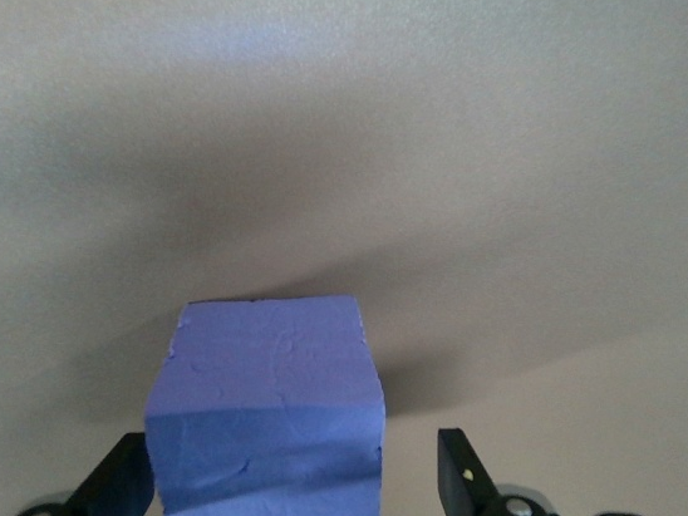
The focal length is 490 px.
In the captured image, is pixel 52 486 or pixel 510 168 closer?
pixel 510 168

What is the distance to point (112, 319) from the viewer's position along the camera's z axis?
15.9 centimetres

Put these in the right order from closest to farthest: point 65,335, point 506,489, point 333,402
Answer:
point 333,402 → point 65,335 → point 506,489

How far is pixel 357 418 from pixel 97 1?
0.408 ft

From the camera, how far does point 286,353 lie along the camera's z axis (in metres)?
0.13

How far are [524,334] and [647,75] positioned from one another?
0.300ft

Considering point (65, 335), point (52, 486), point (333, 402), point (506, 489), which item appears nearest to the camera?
point (333, 402)

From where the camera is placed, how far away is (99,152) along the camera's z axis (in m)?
0.14

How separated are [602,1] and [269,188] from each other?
0.11 m

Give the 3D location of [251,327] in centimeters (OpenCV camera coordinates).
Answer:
(-2.8, 2.1, 14.5)

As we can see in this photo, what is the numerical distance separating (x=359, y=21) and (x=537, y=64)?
5.4 centimetres

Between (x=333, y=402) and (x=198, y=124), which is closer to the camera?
(x=333, y=402)

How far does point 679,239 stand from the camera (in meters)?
0.17

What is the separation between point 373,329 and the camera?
17.1cm

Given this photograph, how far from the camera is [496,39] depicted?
5.44 inches

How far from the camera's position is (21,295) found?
152mm

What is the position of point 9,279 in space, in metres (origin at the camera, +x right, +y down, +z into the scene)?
(-0.106, 0.007, 0.149)

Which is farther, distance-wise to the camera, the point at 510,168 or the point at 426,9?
the point at 510,168

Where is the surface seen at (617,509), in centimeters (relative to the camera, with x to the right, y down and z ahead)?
(12.3, 11.3, 22.0)

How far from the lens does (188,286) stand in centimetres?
15.7

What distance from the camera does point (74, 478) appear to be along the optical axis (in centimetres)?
18.2

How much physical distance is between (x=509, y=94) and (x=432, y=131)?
25 mm

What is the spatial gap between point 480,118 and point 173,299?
0.368 ft
